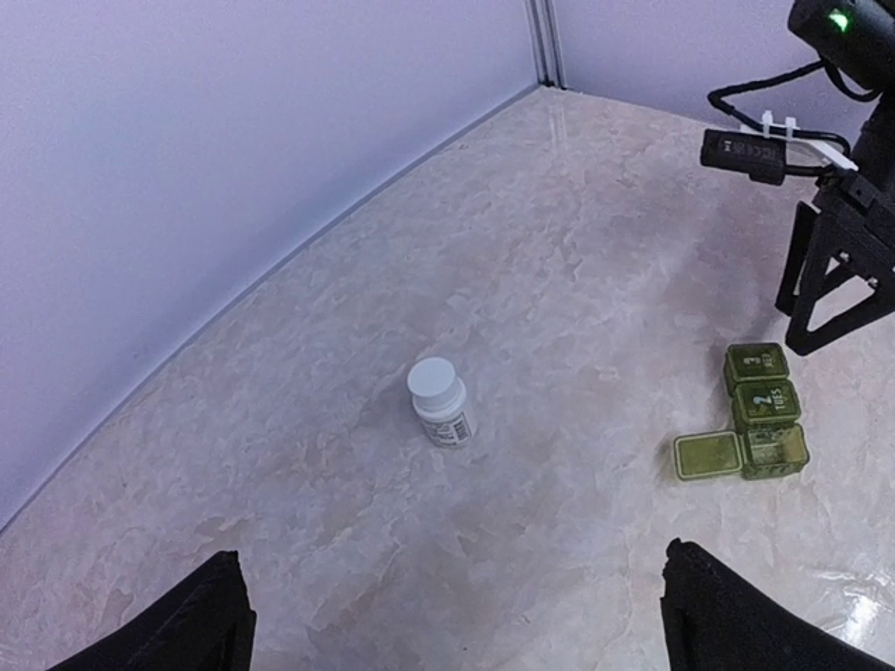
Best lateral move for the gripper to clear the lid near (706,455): left.
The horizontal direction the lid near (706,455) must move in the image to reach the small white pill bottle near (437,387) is left.
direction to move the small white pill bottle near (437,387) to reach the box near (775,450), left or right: right
